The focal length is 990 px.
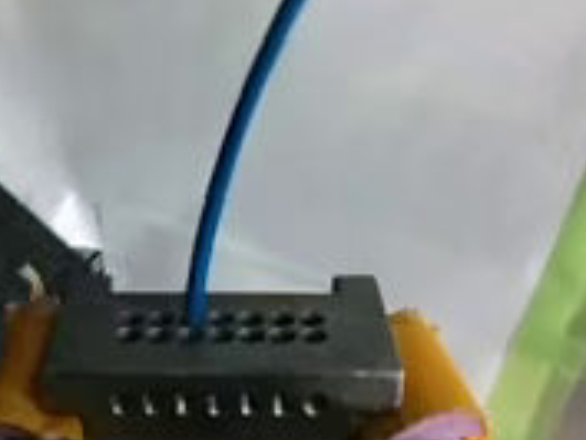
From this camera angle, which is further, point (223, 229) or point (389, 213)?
point (223, 229)

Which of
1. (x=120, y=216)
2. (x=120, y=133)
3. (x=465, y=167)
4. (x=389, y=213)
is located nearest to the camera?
(x=465, y=167)

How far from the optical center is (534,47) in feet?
1.569

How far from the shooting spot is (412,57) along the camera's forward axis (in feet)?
1.650

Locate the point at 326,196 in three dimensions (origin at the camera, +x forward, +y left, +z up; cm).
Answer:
(57.4, -1.9, 1.3)

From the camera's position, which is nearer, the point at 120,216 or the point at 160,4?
the point at 160,4

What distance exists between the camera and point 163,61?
0.555m

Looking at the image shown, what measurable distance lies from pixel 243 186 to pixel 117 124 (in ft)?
0.282

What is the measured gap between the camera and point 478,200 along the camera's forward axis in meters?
0.534

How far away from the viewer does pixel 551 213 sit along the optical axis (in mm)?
522

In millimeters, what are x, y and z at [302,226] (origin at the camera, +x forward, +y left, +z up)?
(593, -6, -4)

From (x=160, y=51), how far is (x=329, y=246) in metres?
0.151

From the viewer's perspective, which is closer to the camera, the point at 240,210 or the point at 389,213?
the point at 389,213

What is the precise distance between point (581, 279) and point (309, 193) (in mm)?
153

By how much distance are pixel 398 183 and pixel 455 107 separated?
59mm

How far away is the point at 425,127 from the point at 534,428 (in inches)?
7.85

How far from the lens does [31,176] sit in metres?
0.645

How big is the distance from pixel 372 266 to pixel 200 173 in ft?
0.384

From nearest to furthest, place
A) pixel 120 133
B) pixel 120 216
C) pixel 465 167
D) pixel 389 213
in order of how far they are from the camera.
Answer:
pixel 465 167, pixel 389 213, pixel 120 133, pixel 120 216

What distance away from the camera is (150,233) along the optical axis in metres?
0.648

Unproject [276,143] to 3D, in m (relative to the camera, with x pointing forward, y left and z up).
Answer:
(0.565, 0.009, 0.043)

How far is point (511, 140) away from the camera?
1.670 ft

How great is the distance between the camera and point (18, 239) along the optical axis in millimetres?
642
